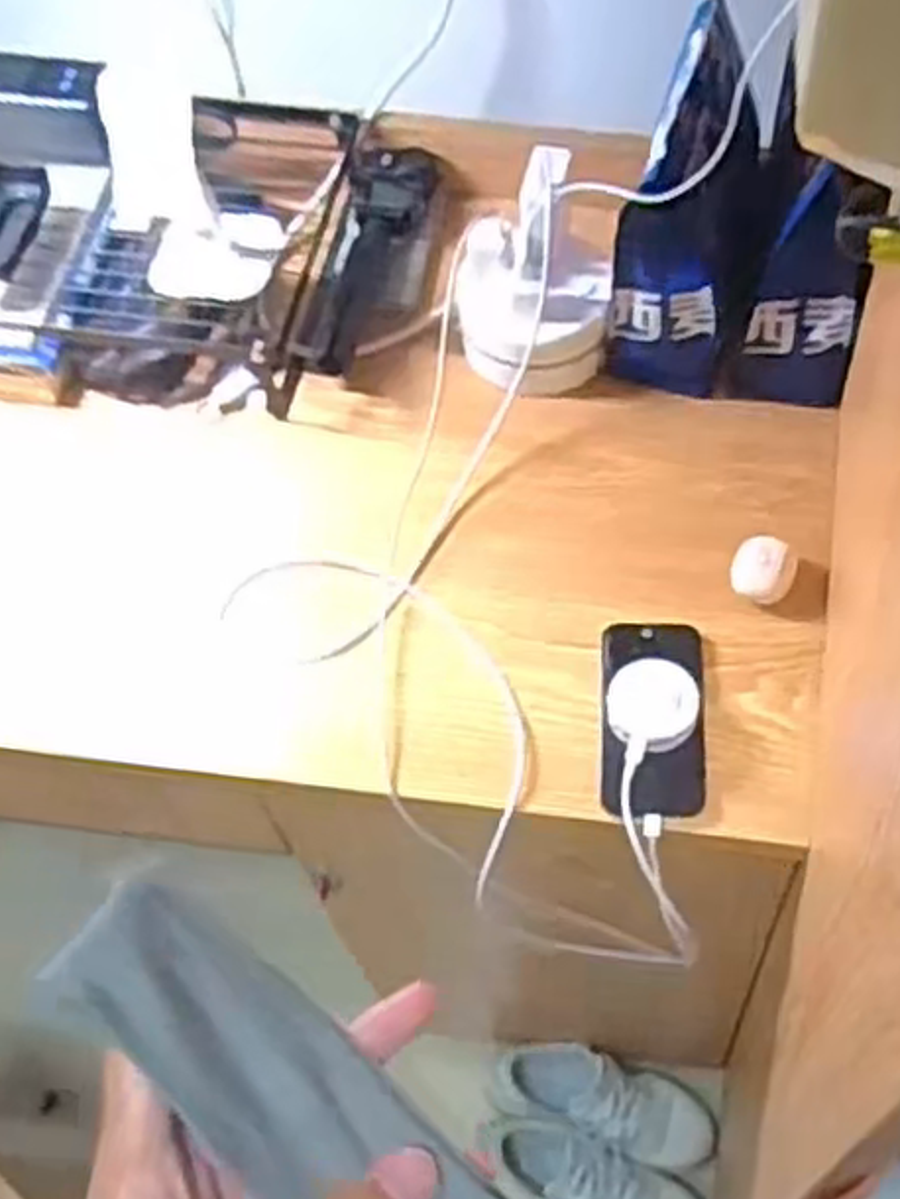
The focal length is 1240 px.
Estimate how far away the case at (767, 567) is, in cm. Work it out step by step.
Opposite edges: (763, 535), (763, 607)
True size ≈ 5.2 cm
Size in pixels = 607 - 535 = 72 px
Distance from the camera = focal length × true size / size in pixels = 1240 × 5.2 / 72 = 89.6 cm
